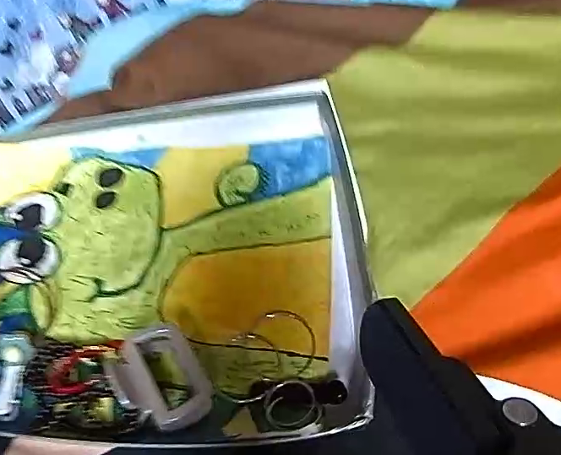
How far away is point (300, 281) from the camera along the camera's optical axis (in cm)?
34.4

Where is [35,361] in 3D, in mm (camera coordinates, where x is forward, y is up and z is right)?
(313, -95, -158)

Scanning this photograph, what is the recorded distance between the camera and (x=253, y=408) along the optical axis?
29.7 centimetres

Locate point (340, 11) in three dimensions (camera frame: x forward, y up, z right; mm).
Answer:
(502, 218, 70)

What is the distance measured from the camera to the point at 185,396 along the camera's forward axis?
0.928 feet

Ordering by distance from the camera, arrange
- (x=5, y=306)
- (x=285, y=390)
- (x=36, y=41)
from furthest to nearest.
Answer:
(x=36, y=41) → (x=5, y=306) → (x=285, y=390)

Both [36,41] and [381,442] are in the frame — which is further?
[36,41]

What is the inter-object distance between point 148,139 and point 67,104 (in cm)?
15.4

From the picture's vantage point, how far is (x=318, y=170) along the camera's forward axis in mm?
389

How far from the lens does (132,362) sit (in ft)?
0.938

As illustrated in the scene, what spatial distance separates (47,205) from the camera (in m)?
0.397

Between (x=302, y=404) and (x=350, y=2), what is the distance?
406mm

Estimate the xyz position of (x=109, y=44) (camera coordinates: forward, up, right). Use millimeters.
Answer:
(560, 216, -197)

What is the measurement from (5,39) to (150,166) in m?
0.678

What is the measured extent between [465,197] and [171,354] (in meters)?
0.218

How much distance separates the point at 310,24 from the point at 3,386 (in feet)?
1.396

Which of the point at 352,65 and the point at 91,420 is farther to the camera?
the point at 352,65

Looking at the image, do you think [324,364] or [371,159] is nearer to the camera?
[324,364]

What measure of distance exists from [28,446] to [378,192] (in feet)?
0.968

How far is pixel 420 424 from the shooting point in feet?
0.293

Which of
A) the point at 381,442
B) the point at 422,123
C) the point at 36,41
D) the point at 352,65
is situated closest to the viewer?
the point at 381,442

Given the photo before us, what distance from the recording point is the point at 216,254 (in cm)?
36.1

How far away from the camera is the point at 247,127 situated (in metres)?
0.406
